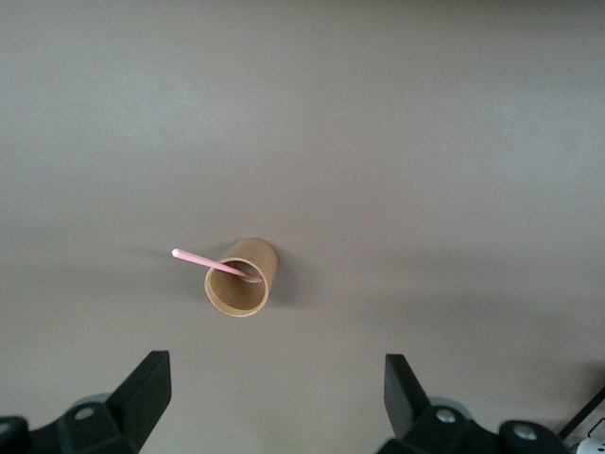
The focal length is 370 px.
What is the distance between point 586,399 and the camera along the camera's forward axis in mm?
618

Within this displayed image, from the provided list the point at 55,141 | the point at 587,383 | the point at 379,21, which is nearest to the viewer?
the point at 379,21

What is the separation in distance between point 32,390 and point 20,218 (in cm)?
31.1

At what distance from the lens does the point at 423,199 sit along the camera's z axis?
0.565 m

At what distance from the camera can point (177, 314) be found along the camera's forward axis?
61.2 centimetres

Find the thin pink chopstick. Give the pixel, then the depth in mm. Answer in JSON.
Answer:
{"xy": [204, 262], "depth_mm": 422}

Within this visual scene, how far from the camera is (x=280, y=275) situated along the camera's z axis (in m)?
0.594

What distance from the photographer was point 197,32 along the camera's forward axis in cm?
53.0

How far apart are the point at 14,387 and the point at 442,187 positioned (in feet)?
2.660

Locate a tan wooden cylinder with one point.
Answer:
(241, 282)

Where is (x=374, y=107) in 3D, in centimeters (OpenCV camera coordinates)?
(10.4, -18.0, 54.2)

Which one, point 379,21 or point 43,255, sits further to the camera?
point 43,255

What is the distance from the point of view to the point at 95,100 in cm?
55.2

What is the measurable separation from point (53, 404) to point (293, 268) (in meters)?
0.504

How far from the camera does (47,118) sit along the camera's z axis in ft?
1.833

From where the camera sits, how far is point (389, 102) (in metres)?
0.540

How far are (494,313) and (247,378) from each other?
1.410 ft

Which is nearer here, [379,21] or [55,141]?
[379,21]

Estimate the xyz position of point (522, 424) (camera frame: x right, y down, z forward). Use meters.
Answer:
(0.058, 0.052, 0.096)
